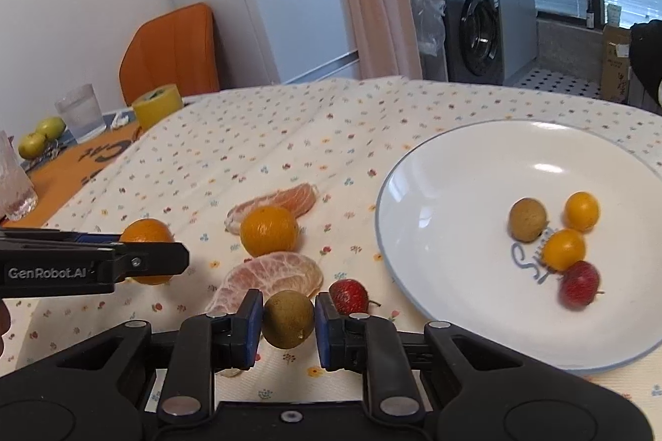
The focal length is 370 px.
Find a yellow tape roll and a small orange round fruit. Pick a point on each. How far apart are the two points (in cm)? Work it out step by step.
Yellow tape roll: pixel (160, 102), depth ≈ 52.8 cm
Small orange round fruit: pixel (270, 228), depth ≈ 23.9 cm
Gap across the image ≈ 25.7 cm
Depth gap = 52.8 - 23.9 = 28.9 cm
Distance = √(gap across the image² + depth gap²) = √(25.7² + 28.9²) = 38.7 cm
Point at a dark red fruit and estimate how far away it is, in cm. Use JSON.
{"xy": [580, 280], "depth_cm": 14.3}
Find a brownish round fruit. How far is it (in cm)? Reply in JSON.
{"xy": [528, 215], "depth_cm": 18.9}
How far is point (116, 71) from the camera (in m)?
1.196
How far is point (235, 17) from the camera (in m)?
0.969
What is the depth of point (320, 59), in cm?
106.7
